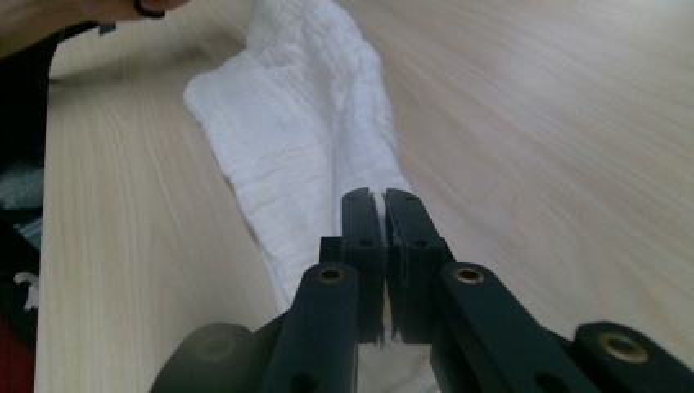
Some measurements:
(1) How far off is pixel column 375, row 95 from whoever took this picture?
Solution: 19.4 cm, roughly.
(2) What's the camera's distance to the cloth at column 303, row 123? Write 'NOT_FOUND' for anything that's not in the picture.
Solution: Depth: 24.8 cm.
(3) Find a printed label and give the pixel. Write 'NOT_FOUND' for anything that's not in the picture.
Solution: NOT_FOUND
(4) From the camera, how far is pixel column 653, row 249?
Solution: The camera is 15.9 cm from pixel column 653, row 249.
